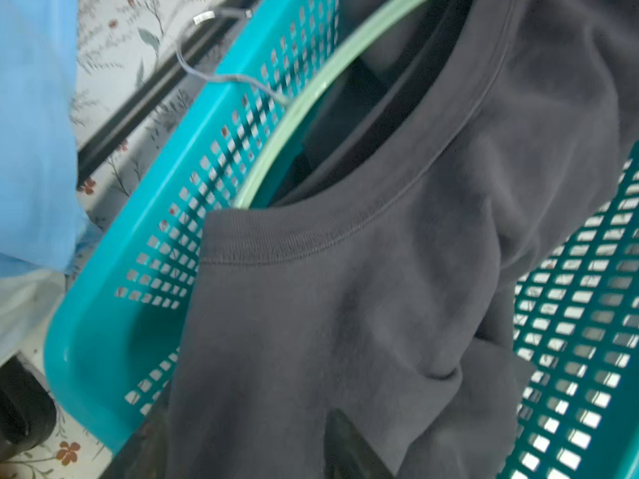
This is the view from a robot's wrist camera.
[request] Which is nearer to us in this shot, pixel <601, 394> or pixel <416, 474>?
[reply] Looks like pixel <416, 474>.
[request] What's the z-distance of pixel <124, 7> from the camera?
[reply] Approximately 10.7 inches.
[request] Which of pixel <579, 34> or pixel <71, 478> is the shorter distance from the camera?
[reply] Pixel <579, 34>, by the look of it.
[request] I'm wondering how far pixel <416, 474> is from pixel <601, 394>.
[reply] About 7.1 inches, straight-line.
